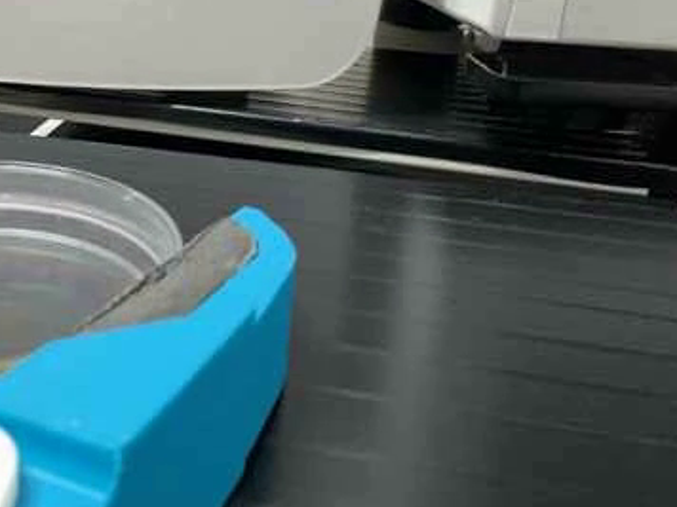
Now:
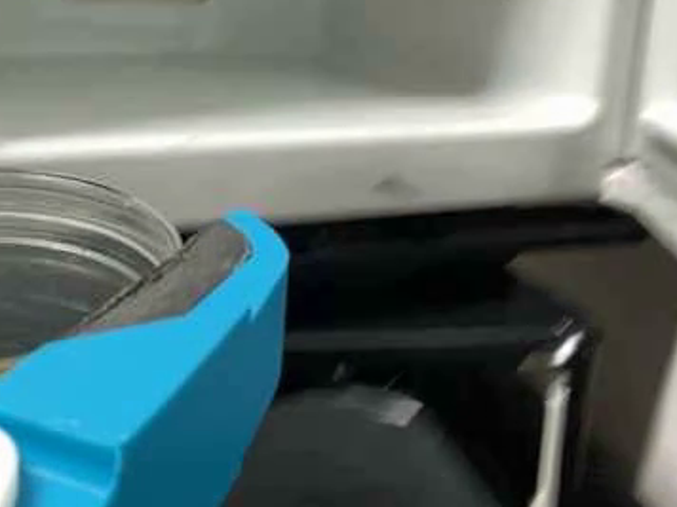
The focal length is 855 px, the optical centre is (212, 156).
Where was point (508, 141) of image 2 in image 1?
out of view
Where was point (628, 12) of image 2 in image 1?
out of view
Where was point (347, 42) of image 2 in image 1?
out of view
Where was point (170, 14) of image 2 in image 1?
out of view
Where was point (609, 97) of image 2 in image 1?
out of view
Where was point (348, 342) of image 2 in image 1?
out of view
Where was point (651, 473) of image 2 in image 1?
out of view
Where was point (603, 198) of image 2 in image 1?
out of view
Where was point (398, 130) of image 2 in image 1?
out of view
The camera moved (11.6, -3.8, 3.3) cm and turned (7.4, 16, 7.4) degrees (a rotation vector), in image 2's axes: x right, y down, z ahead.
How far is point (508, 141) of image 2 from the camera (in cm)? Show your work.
In image 1: out of view, so can't triangulate
Depth ≈ 35.8 cm
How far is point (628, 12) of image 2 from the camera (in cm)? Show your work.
In image 1: out of view, so can't triangulate
Depth ≈ 36.6 cm
